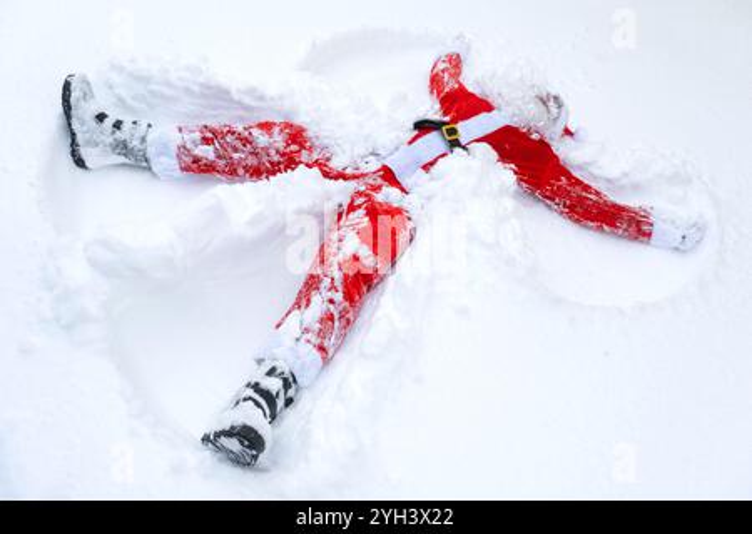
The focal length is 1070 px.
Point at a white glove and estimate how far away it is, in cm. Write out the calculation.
Pixel: (675, 232)
Opposite edges: (654, 231), (704, 234)
Size in pixels = √((704 − 654)² + (234 − 231)²) = 50 px
True size ≈ 16.1 cm
Depth = focal length × true size / size in pixels = 1070 × 16.1 / 50 = 344.5 cm
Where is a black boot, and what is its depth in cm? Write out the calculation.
Pixel: (253, 414)
Opposite edges: (226, 456), (286, 364)
Size in pixels = √((286 − 226)² + (456 − 364)²) = 110 px
True size ≈ 28.1 cm
Depth = focal length × true size / size in pixels = 1070 × 28.1 / 110 = 273.3 cm
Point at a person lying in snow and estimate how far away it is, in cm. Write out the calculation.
Pixel: (358, 219)
Opposite edges: (77, 164), (699, 224)
Size in pixels = √((699 − 77)² + (224 − 164)²) = 625 px
True size ≈ 194.2 cm
Depth = focal length × true size / size in pixels = 1070 × 194.2 / 625 = 332.5 cm
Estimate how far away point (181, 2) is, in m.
4.034
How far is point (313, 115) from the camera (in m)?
3.501
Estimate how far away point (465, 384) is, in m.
2.831
